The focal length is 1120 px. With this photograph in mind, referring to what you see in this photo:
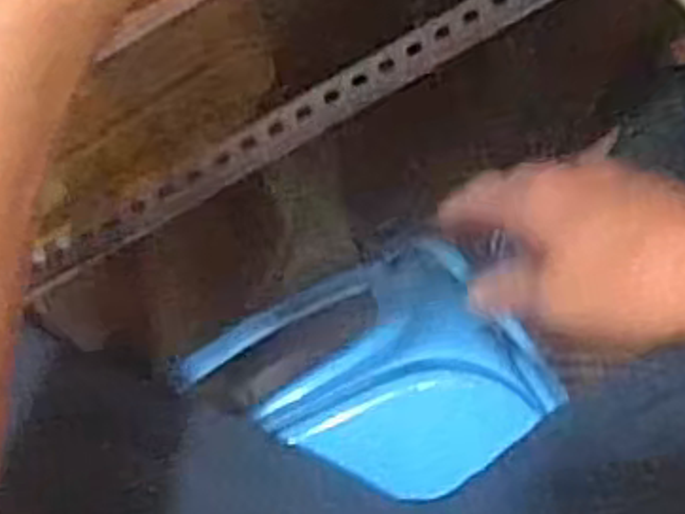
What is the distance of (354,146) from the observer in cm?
96.4

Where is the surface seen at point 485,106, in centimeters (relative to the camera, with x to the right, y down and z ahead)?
(11.3, -12.2, 92.9)

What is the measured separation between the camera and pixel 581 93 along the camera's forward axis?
1.018 metres

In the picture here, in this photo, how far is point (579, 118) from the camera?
3.359 feet

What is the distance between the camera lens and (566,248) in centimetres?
46.6

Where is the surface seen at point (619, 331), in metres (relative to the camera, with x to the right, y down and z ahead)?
(0.103, 0.028, 0.443)

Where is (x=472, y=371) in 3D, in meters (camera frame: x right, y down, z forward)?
(0.065, 0.059, 0.594)

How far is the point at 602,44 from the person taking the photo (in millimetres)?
1004

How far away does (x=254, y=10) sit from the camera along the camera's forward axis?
2.945 feet

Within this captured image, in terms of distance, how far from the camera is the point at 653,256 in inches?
17.43

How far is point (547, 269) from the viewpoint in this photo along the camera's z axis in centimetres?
46.8

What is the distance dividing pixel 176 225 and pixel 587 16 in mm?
398

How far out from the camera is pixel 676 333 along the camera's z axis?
0.434 metres

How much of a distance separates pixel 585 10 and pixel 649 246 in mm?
603
